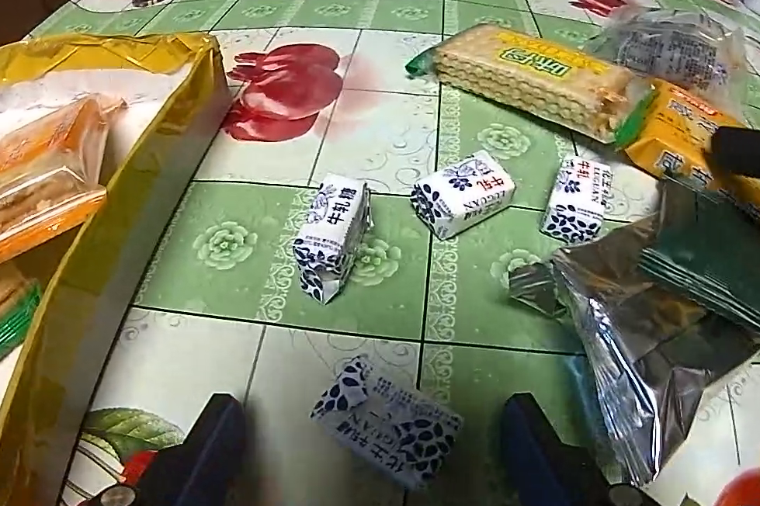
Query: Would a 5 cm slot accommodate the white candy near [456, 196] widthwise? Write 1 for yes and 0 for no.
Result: 1
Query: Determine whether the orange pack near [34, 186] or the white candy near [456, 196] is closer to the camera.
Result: The orange pack is closer.
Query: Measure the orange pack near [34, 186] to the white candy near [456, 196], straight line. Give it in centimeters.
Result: Somewhere around 13.1 cm.
